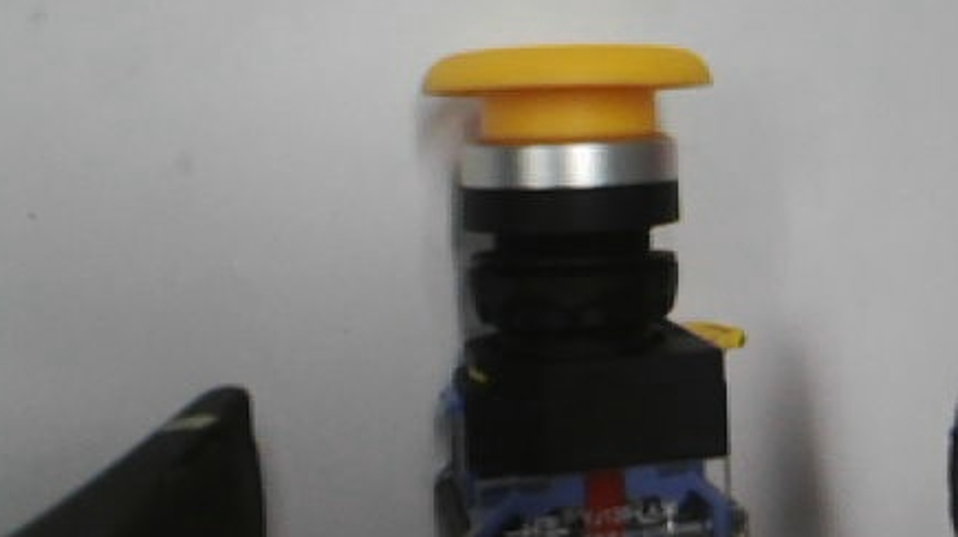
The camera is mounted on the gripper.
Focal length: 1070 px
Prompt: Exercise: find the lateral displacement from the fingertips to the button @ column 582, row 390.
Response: Left 0.4 cm.

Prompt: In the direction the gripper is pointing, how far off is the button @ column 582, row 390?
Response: 0.6 cm.

